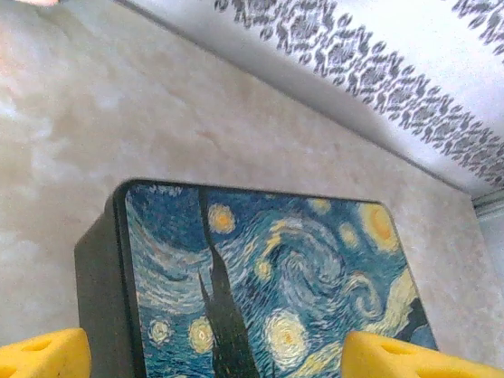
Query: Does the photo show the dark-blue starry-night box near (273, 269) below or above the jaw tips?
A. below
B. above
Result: B.
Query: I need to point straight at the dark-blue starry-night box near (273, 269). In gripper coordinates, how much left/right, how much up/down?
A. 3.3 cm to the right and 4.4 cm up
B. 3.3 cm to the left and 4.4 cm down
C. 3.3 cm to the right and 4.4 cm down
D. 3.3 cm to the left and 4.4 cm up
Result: C.
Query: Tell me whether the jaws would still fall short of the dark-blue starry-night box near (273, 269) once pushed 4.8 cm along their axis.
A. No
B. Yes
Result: B.
